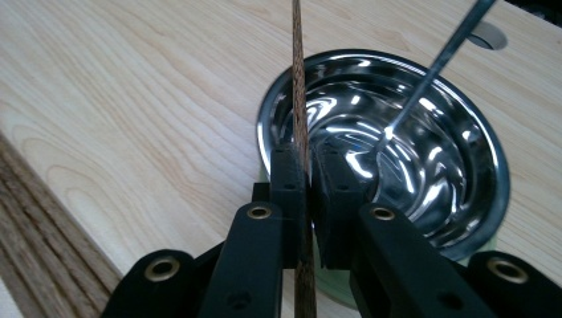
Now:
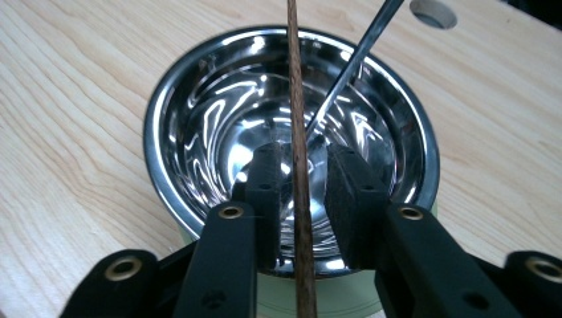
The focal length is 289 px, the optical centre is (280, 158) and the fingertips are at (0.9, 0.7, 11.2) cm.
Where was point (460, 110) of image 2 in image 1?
[514, 128]
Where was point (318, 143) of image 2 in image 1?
[388, 154]
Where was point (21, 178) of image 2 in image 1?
[135, 174]
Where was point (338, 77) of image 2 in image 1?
[410, 96]
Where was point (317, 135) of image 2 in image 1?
[387, 147]
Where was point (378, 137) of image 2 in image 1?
[446, 151]
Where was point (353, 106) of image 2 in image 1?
[423, 123]
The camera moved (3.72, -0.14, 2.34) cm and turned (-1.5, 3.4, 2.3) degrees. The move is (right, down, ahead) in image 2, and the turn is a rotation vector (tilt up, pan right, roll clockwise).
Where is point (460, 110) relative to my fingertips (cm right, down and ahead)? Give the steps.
Match in image 1: (514, 128)
Lens distortion: small
With the camera's turn undone = (514, 128) rotated by (1.5, -3.4, -2.3) degrees = (486, 113)
Shift in x = 486 − 460 = 26 px
Pixels from centre = 486 − 280 = 206 px
Depth = (focal length × move right − pixels from centre × move ahead) ÷ shift = (289 × 3.72 − 206 × 2.34) ÷ 26 = (1075.08 − 482.04) ÷ 26 = 593.04 ÷ 26 = 22.8 cm
Right of the camera ≈ 14.4 cm
Down from the camera ≈ -3.9 cm
Offset = (right, down, depth) − fingertips = (14.4, -3.9, 22.8) − (0.9, 0.7, 11.2) = (13.5, -4.6, 11.6) cm
Would the fingertips close on that exact spot? no
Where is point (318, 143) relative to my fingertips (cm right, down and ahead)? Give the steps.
Match in image 1: (388, 154)
Lens distortion: small
With the camera's turn undone = (388, 154) rotated by (1.5, -3.4, -2.3) degrees = (369, 143)
Shift in x = 369 − 318 = 51 px
Pixels from centre = 369 − 280 = 89 px
Depth = (focal length × move right − pixels from centre × move ahead) ÷ shift = (289 × 3.72 − 89 × 2.34) ÷ 51 = (1075.08 − 208.26) ÷ 51 = 866.82 ÷ 51 = 17.0 cm
Right of the camera = (x − centre x) × depth ÷ focal length = (318 − 280) × 17.0 ÷ 289 = 2.2 cm
Down from the camera = (y − centre y) × depth ÷ focal length = (143 − 158) × 17.0 ÷ 289 = -0.9 cm
Offset = (right, down, depth) − fingertips = (2.2, -0.9, 17.0) − (0.9, 0.7, 11.2) = (1.3, -1.6, 5.8) cm
Would the fingertips close on that exact spot? no
